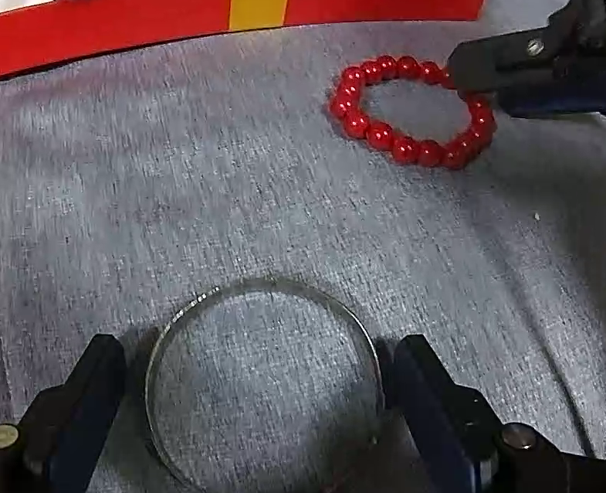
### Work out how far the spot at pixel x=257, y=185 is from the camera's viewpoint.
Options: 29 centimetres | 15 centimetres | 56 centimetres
15 centimetres

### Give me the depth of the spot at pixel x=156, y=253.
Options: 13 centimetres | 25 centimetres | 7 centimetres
13 centimetres

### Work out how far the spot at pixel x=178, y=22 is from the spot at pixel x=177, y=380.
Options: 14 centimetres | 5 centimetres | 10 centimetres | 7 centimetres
14 centimetres

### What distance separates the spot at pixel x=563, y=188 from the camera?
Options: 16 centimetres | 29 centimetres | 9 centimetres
16 centimetres

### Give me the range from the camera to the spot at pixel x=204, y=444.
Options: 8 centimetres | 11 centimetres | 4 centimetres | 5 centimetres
11 centimetres

